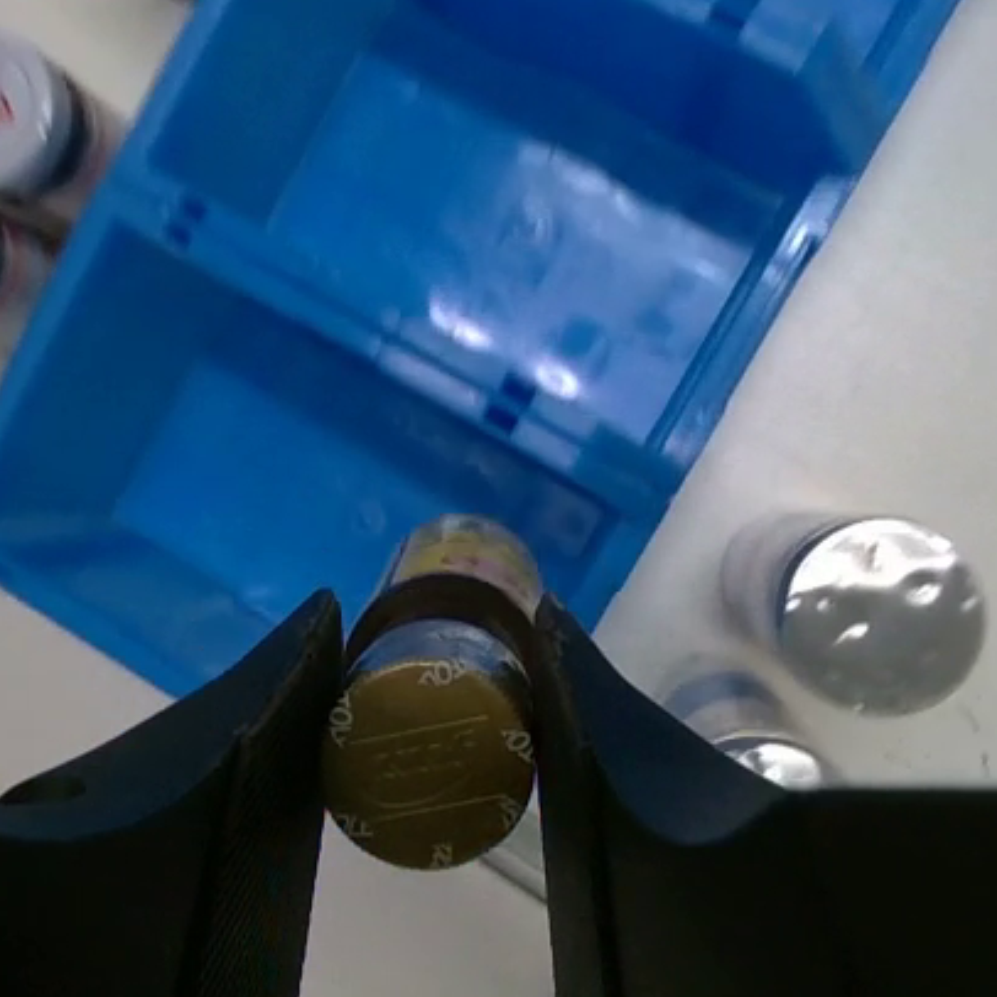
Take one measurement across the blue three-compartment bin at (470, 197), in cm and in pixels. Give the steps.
True size: about 24.0 cm
Edges: (170, 59), (735, 382)
Size in pixels = sqrt((735 - 170)^2 + (382 - 59)^2) = 651 px
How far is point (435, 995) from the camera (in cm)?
44.4
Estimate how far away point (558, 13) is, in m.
0.365
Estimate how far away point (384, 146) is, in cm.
44.2
